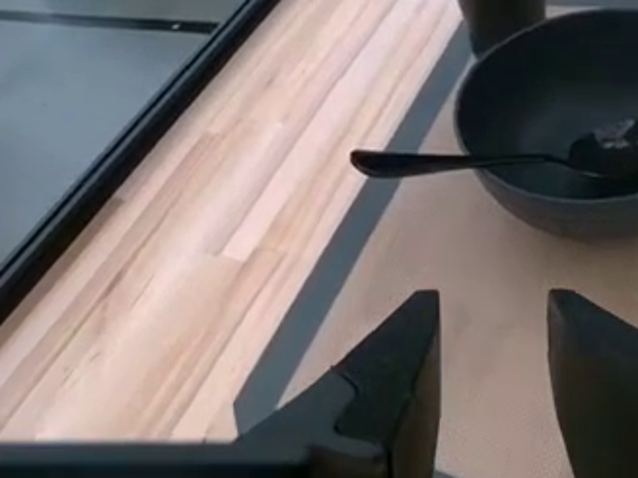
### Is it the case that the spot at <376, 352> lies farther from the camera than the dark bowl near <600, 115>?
no

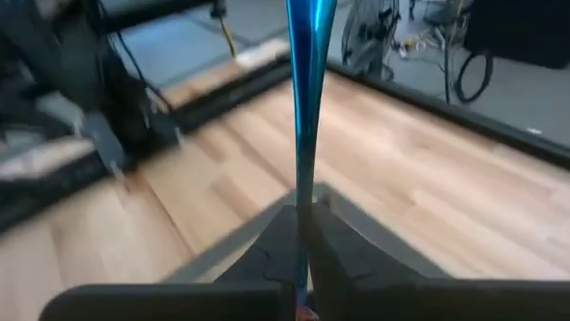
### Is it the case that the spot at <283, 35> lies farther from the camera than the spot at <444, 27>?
yes

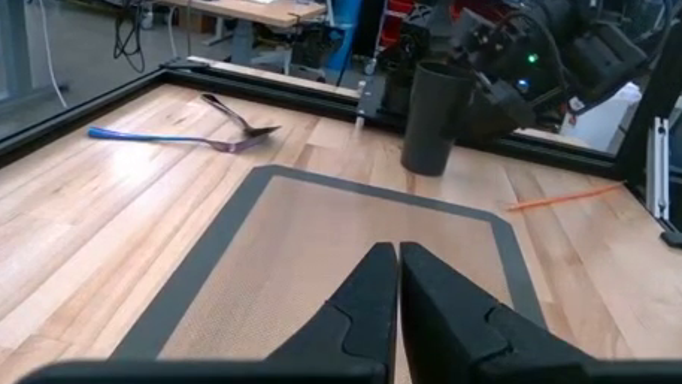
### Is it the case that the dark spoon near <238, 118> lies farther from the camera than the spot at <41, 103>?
no

